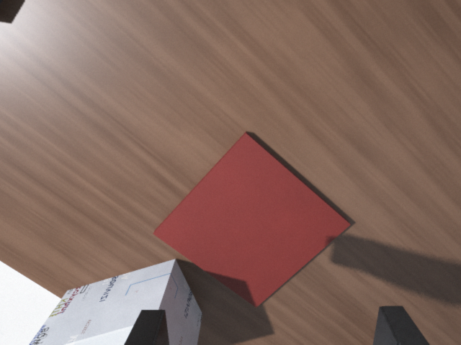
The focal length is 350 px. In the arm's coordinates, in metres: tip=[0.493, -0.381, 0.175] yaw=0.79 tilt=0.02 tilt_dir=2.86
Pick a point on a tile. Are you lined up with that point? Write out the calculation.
Tile: at (251, 222)
Spot straight below the gripper: (263, 217)
Error right in the picture ≈ -0.008 m
Error up in the picture ≈ -0.003 m
Picture right, in the arm's axes = (cos(yaw), sin(yaw)) = (cos(0.79), sin(0.79)) = (0.704, 0.710)
Picture up, in the arm's axes = (-sin(yaw), cos(yaw)) = (-0.710, 0.704)
Move = error right × picture right + error up × picture up = -0.008 × (0.704, 0.710) + (-0.003) × (-0.710, 0.704) = (-0.004, -0.008) m
New position = tip + move = (0.493, -0.381) + (-0.004, -0.008) = (0.489, -0.389) m
Length of the move = √((-0.004)² + (-0.008)²) = 0.009 m
Lined up (within 0.02 m)? 0.009 < 0.02, so yes
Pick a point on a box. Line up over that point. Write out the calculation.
Box: at (120, 307)
Spot straight below the gripper: (263, 217)
Error right in the picture ≈ -0.086 m
Error up in the picture ≈ -0.042 m
Picture right, in the arm's axes = (cos(yaw), sin(yaw)) = (cos(0.79), sin(0.79)) = (0.704, 0.710)
Picture up, in the arm's axes = (-sin(yaw), cos(yaw)) = (-0.710, 0.704)
Move = error right × picture right + error up × picture up = -0.086 × (0.704, 0.710) + (-0.042) × (-0.710, 0.704) = (-0.031, -0.091) m
New position = tip + move = (0.493, -0.381) + (-0.031, -0.091) = (0.462, -0.472) m
Length of the move = √((-0.031)² + (-0.091)²) = 0.096 m
Lined up already (within 0.02 m)? 0.096 ≥ 0.02, so no
